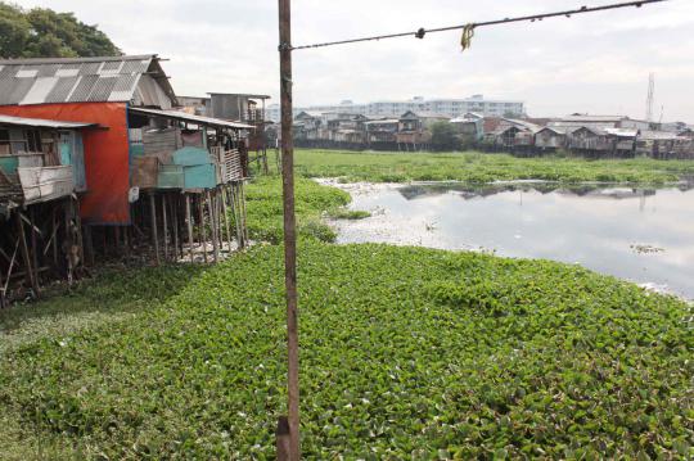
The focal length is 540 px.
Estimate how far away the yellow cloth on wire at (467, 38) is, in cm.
465.2
